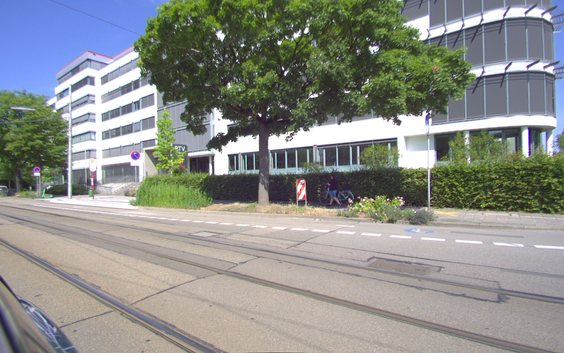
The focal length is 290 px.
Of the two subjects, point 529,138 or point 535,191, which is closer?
point 535,191

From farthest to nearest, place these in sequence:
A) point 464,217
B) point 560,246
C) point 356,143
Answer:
point 356,143 > point 464,217 > point 560,246

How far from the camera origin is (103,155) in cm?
5087

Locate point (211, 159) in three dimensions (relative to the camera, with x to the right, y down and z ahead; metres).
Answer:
(-7.64, -1.76, 33.64)

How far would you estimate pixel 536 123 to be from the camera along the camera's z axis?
56.4ft

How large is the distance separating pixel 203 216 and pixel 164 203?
207 inches

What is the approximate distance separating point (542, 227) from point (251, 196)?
14.0m

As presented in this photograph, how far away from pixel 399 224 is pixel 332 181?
4659mm

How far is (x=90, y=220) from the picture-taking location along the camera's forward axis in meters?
12.0

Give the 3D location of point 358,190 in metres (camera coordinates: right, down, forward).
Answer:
(3.91, 0.68, 14.14)

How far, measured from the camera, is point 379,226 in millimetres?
8615

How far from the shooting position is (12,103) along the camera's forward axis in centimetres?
3389

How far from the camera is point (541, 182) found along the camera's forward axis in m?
9.88

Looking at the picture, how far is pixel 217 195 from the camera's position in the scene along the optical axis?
2054 cm

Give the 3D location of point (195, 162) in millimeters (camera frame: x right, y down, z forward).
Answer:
(-10417, -1598, 37055)

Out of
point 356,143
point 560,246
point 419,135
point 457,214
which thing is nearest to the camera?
point 560,246

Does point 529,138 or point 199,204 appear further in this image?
point 529,138

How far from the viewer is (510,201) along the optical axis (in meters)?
10.6

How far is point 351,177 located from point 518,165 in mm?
6333

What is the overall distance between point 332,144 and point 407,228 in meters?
16.1

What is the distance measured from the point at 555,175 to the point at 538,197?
86 cm

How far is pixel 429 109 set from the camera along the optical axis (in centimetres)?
995
